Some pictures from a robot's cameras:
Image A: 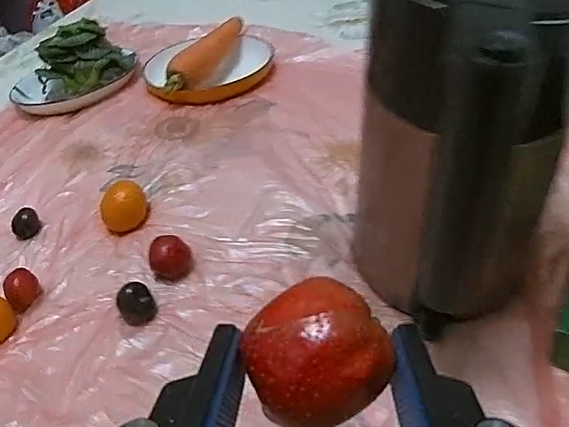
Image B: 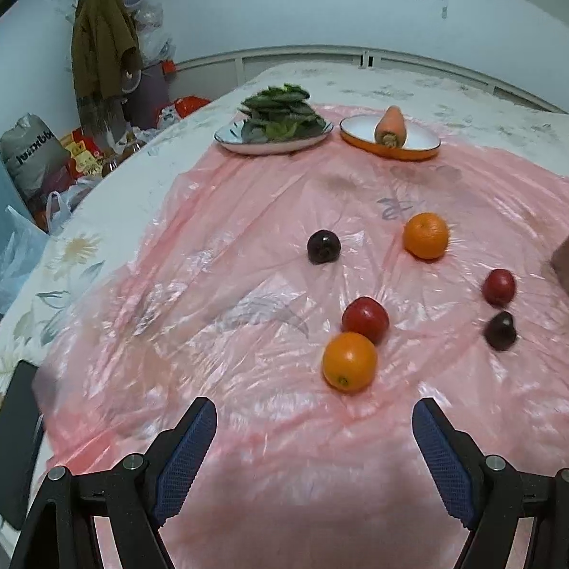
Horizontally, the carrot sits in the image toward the right.
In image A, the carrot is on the left.
